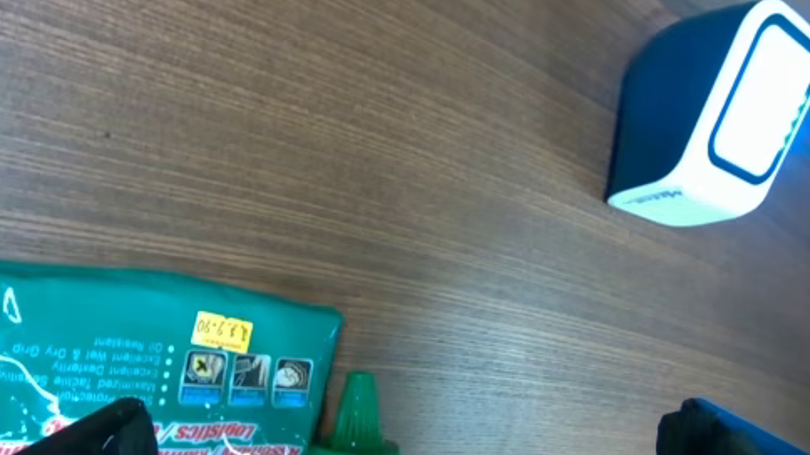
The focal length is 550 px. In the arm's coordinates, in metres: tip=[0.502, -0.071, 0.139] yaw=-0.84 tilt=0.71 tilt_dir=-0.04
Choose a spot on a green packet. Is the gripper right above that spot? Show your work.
Green packet: pixel (56, 340)
Spot straight below the gripper: (234, 329)
Error right in the image ≈ -0.058 m
Error up in the image ≈ 0.000 m
Image right, in the arm's axes = (cos(yaw), sin(yaw)) = (cos(-0.84), sin(-0.84)) = (0.667, -0.745)
Image up, in the arm's axes = (-sin(yaw), cos(yaw)) = (0.745, 0.667)
Move = error right × image right + error up × image up = -0.058 × (0.667, -0.745) + 0.000 × (0.745, 0.667) = (-0.039, 0.043) m
New position = tip + move = (0.502, -0.071) + (-0.039, 0.043) = (0.463, -0.028) m
Distance to move = √((-0.039)² + 0.043²) = 0.058 m
Lined up (within 0.02 m)? 0.058 ≥ 0.02, so no
